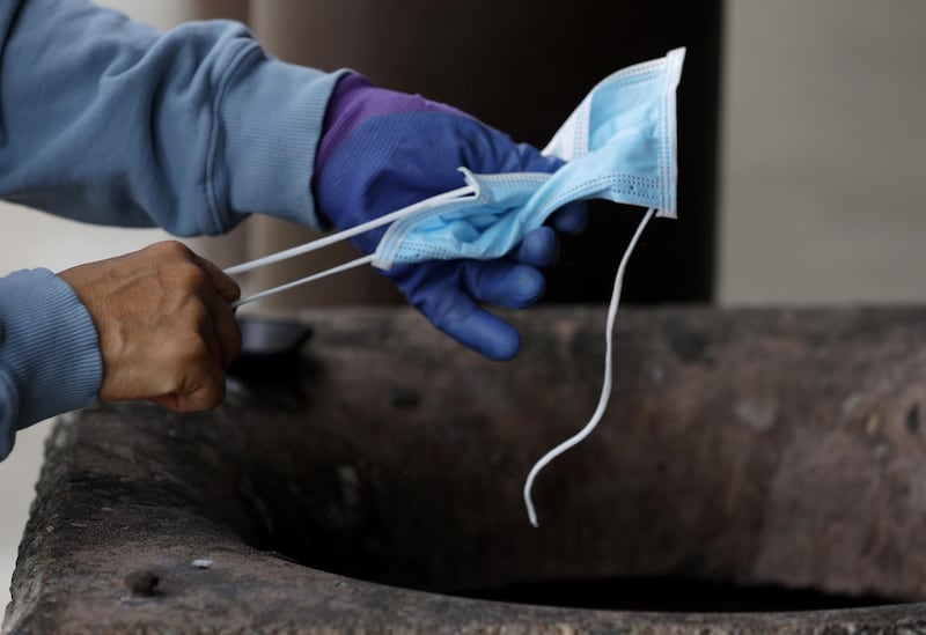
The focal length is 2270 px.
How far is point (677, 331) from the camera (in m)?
1.463
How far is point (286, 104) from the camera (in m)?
1.166
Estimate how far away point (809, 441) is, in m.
1.406
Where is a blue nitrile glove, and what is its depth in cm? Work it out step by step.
Pixel: (419, 169)
Edges: (338, 83), (519, 345)
Apparent size = √((519 − 338)² + (345 − 83)²) = 318 px
True size ≈ 16.0 cm
Depth = focal length × true size ÷ apparent size = 2270 × 16.0 ÷ 318 = 114.2 cm
